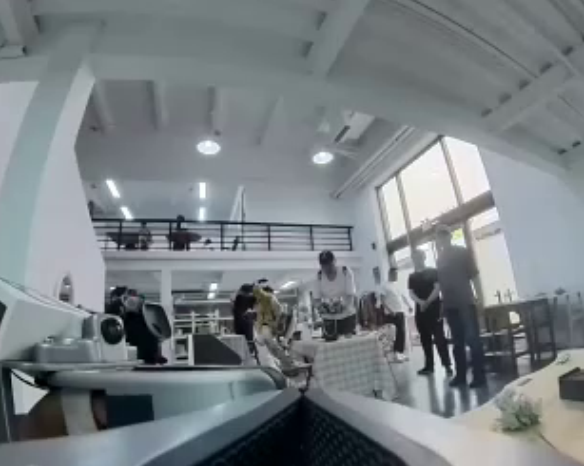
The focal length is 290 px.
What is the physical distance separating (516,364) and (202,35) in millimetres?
4347

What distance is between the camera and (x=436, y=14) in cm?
150.1

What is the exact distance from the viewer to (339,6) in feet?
4.630

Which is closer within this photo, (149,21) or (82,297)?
(149,21)

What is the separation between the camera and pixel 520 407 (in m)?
0.590

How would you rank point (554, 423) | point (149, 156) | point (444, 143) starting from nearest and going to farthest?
point (554, 423)
point (444, 143)
point (149, 156)

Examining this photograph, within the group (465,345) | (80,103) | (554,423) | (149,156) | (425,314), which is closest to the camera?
(554,423)

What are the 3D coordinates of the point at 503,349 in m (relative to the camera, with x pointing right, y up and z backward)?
(2.616, -1.428, -2.875)

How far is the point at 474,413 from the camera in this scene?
79.3cm

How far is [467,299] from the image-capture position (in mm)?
2599

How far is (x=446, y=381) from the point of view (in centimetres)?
271.9

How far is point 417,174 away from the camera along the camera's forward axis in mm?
6489

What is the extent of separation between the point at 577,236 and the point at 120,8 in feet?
17.139

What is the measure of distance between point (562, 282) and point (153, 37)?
517.0 cm

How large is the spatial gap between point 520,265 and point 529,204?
3.123ft

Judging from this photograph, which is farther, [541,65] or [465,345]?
[465,345]

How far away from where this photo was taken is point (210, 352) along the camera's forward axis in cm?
165.5

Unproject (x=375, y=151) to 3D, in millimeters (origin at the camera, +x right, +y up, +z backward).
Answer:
(1994, 1992, -6638)

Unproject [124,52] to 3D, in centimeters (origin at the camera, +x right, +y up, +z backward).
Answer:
(-100.4, 108.0, -145.1)

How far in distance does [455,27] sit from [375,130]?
523.6 cm

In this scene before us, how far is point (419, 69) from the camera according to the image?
6.510 feet

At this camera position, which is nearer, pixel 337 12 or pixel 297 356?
pixel 337 12

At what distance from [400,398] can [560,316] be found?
2.290 meters
